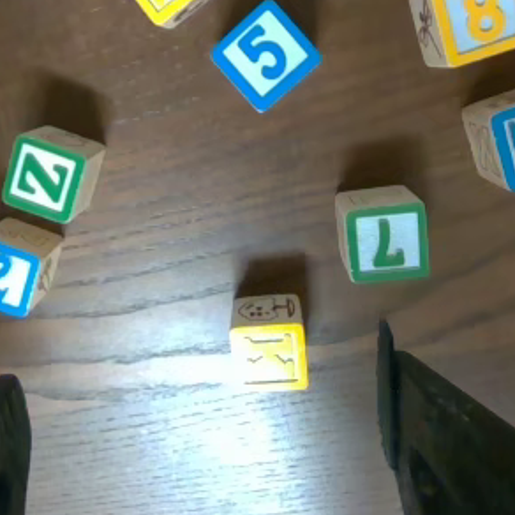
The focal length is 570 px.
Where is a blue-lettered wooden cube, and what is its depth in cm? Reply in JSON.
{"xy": [265, 55], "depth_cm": 20.6}
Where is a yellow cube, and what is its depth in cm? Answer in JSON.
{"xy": [471, 11], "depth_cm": 19.3}
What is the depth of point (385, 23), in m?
0.228
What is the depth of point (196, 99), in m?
0.244
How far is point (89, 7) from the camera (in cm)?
24.0
